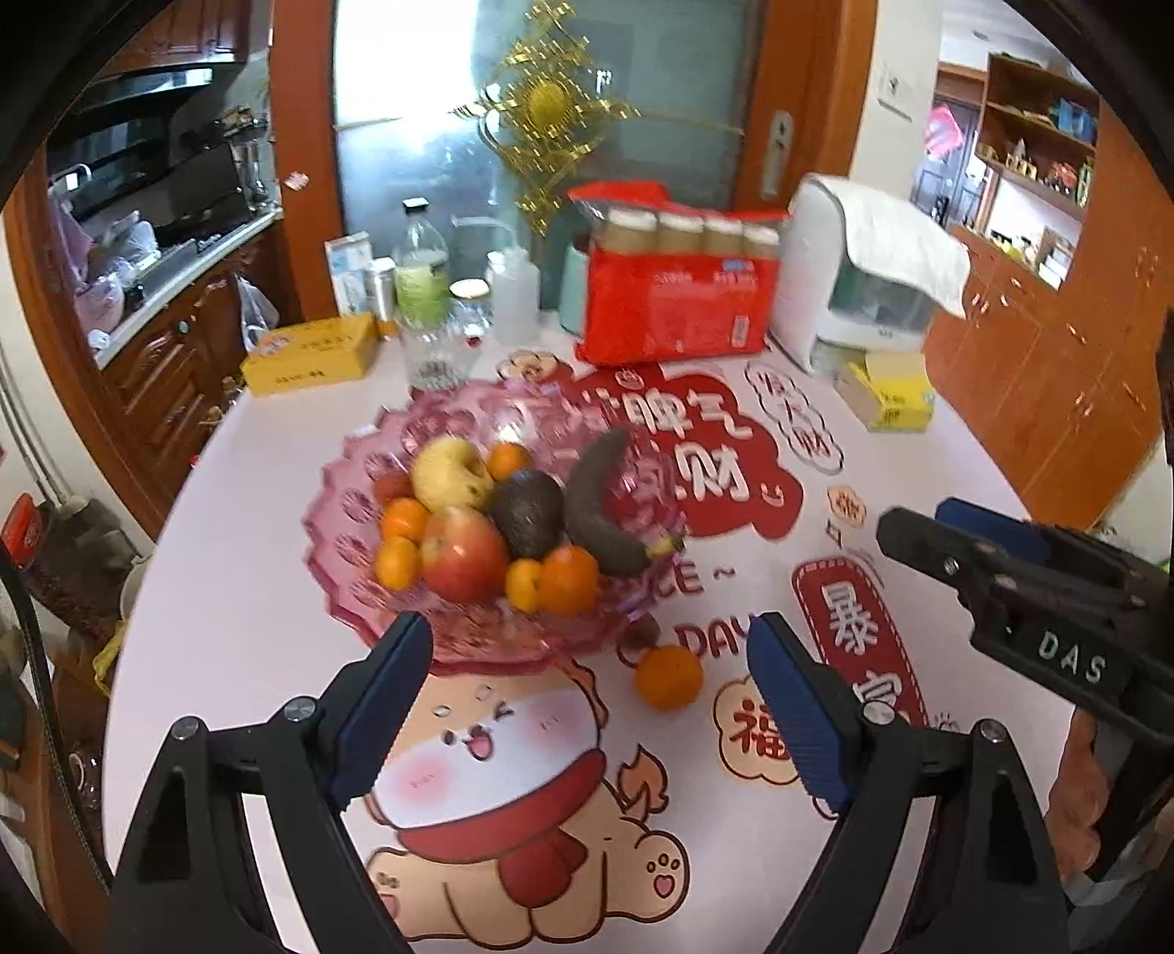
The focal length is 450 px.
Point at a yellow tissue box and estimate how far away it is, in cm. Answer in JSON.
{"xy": [332, 349], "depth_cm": 47.5}
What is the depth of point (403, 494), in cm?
33.0
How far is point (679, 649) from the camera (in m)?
0.285
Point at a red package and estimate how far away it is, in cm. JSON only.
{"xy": [650, 306], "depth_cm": 49.4}
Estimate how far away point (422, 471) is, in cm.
32.7
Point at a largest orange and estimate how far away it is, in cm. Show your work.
Pixel: (569, 581)
Opposite edges: (565, 614), (573, 545)
Span in the image = sqrt((573 - 565)**2 + (614 - 545)**2) = 69 px
True span ~ 4.3 cm
Depth = focal length * true span / span in the image = 450 * 4.3 / 69 = 28.0 cm
